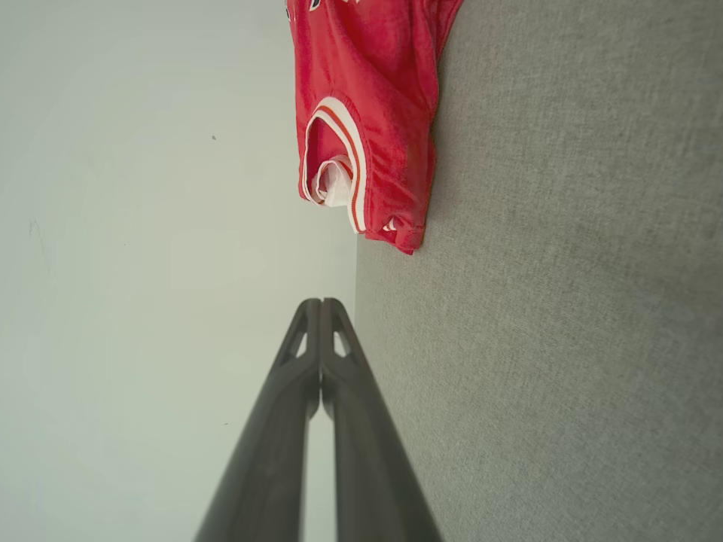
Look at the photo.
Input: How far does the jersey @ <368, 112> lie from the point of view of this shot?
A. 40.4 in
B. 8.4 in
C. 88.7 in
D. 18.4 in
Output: B
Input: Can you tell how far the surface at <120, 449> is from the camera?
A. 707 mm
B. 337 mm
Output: A
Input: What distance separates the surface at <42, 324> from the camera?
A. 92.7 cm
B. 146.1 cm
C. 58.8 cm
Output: C
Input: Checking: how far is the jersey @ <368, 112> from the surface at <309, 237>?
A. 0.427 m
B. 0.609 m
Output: A
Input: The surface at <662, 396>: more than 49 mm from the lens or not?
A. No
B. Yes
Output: B
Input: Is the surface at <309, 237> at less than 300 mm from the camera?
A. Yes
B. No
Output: B
